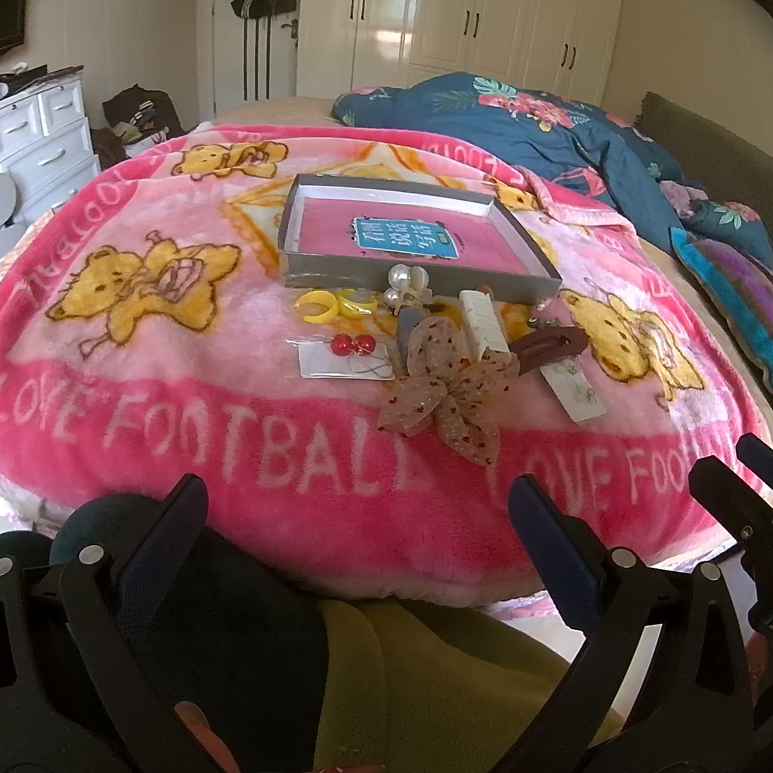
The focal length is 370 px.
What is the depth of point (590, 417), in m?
0.253
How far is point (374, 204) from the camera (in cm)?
48.6
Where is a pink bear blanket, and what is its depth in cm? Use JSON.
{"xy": [129, 358], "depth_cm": 26.4}
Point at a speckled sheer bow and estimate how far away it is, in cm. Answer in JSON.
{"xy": [446, 390], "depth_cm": 24.2}
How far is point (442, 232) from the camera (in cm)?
44.4
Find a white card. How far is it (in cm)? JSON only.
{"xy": [317, 361], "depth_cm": 26.9}
